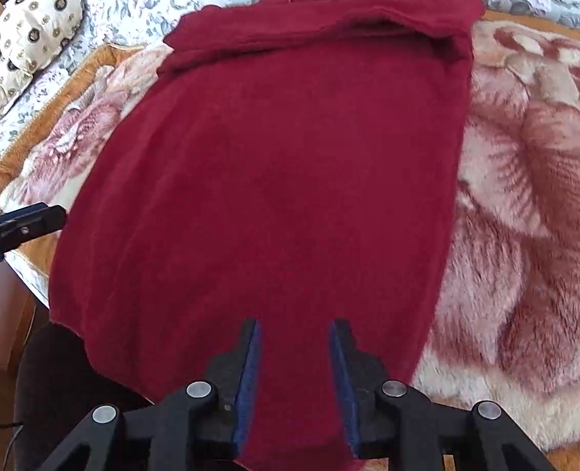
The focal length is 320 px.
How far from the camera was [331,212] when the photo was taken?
0.169 meters

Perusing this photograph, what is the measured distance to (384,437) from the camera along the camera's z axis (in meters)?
0.062

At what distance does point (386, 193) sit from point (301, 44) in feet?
0.672

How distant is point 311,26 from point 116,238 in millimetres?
267

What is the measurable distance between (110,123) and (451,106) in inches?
15.77

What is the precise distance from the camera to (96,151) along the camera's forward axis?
0.326 m

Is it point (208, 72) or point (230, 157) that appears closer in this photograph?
point (230, 157)

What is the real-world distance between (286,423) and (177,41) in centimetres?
43.2

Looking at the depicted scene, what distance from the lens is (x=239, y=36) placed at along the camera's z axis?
0.307 metres

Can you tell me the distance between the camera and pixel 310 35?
0.263 metres

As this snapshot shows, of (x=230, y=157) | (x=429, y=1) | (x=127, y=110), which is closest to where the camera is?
(x=230, y=157)

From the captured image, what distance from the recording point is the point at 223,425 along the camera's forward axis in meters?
0.066

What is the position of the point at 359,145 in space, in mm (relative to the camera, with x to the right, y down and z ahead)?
(43, -56, 187)

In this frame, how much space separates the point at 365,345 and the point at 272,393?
51mm

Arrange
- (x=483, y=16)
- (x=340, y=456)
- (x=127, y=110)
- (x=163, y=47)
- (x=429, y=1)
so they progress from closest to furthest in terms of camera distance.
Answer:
(x=340, y=456)
(x=429, y=1)
(x=483, y=16)
(x=127, y=110)
(x=163, y=47)

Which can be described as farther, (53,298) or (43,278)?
(43,278)

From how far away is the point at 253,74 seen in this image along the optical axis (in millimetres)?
267

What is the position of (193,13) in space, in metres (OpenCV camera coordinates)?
(-0.138, -0.320, 0.358)

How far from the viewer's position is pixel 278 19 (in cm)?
30.4

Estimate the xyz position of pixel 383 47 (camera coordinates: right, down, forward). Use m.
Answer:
(0.081, -0.166, 0.234)

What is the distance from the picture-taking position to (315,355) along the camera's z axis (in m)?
0.143

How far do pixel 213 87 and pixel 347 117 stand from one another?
0.147m

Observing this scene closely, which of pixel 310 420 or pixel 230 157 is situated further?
pixel 230 157
